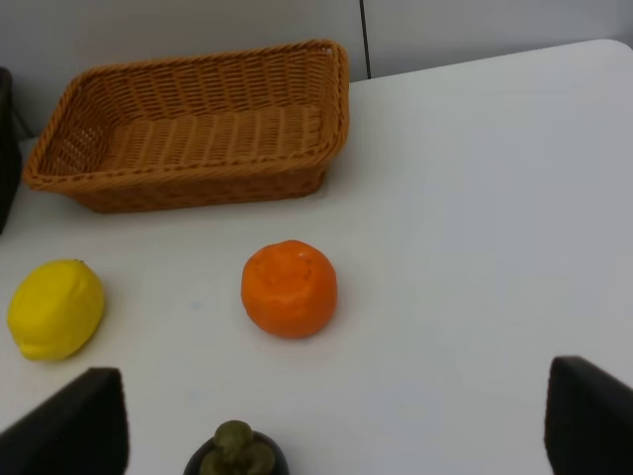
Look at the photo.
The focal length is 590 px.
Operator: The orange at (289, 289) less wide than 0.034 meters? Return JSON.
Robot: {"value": false}
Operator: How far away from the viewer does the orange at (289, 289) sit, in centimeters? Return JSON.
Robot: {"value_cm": 41.6}
